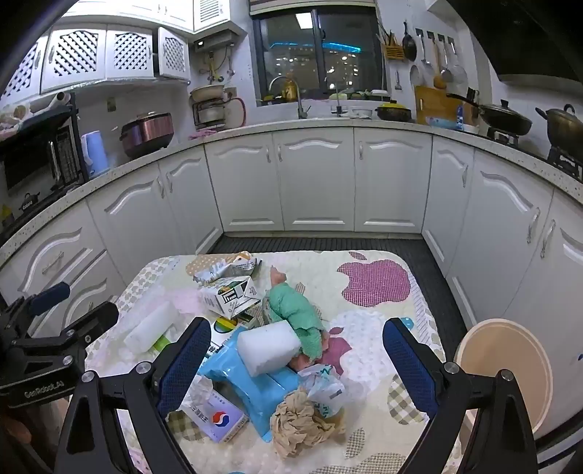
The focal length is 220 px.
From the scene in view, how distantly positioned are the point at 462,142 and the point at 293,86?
1.300 metres

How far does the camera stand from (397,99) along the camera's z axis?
125.6 centimetres

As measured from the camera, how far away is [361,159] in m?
1.133

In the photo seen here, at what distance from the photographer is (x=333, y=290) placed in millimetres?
356

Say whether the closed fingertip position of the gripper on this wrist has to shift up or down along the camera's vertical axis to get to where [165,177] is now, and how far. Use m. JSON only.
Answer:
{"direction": "up", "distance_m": 0.441}

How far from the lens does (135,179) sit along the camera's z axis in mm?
740

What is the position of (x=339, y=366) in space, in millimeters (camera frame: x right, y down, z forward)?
(56, 128, 243)

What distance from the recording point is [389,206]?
1.270 m

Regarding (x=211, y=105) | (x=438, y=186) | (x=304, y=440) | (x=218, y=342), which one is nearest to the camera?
(x=304, y=440)

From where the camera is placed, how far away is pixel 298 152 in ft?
3.861

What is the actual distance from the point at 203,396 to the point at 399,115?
5.552ft

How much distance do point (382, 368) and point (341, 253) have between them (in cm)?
24.3

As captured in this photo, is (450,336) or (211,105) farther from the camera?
(211,105)

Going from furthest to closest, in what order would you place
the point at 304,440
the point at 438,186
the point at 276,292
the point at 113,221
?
the point at 438,186, the point at 113,221, the point at 276,292, the point at 304,440

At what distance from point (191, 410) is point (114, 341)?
0.750 ft

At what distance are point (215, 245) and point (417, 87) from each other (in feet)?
5.752

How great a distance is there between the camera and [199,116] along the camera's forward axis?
1.411m

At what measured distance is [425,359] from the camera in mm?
68

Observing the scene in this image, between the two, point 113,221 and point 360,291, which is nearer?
point 360,291

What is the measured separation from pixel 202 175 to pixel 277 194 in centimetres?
49.3

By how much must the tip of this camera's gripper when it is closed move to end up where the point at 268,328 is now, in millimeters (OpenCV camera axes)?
(-26, 35, 95)

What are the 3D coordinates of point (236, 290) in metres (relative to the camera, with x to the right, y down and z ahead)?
(-0.065, 0.035, 0.253)

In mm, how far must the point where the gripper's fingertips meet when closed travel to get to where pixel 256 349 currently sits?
94

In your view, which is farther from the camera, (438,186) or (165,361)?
(438,186)

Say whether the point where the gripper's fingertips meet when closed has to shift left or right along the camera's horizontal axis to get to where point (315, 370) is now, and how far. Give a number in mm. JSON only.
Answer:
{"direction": "right", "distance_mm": 22}

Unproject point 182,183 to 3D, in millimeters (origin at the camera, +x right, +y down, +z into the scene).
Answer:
(-600, -411, 1073)

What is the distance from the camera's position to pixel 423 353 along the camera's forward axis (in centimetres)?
7.1
